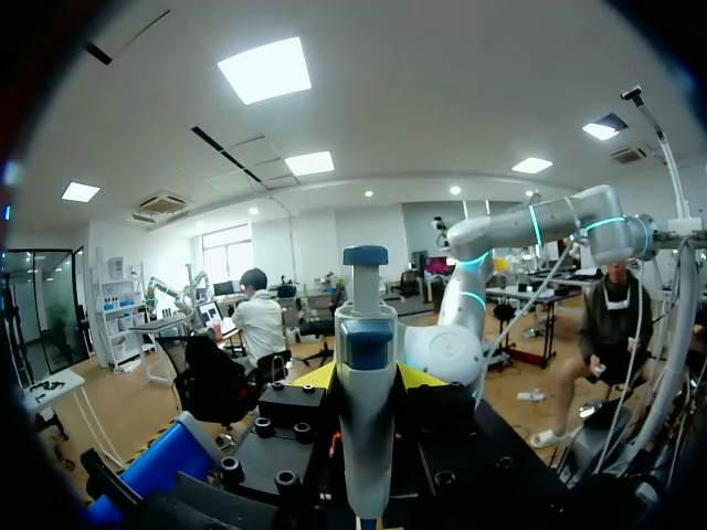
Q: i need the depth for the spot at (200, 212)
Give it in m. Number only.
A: 3.42
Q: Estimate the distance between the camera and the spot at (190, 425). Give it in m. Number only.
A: 0.18
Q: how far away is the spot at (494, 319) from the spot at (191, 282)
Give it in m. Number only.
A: 4.67
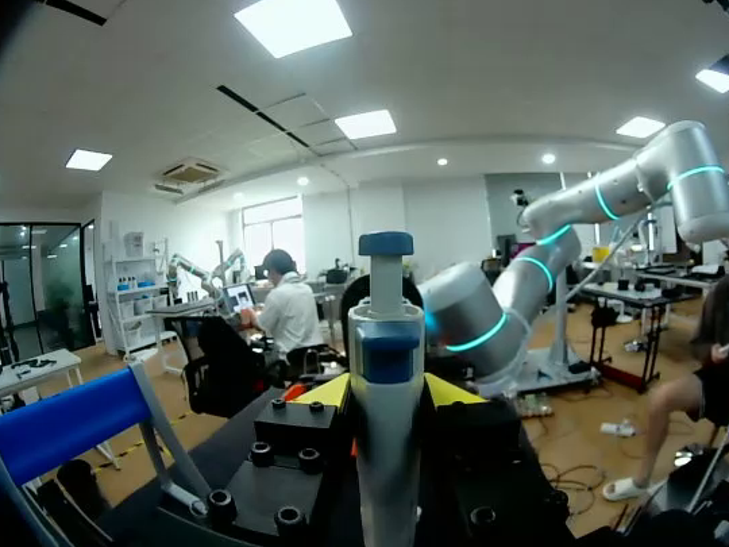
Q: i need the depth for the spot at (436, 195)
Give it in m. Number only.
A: 5.04
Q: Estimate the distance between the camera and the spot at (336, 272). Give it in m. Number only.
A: 3.25
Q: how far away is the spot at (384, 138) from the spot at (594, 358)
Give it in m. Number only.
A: 3.51
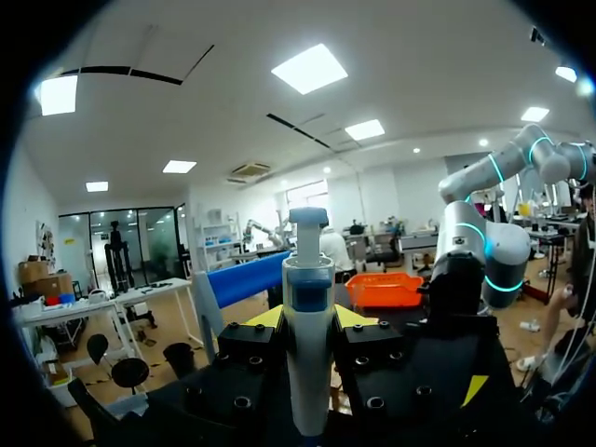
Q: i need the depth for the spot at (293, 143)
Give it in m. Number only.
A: 3.35
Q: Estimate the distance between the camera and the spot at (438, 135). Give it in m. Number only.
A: 2.92
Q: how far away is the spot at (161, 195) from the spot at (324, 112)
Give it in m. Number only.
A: 4.90
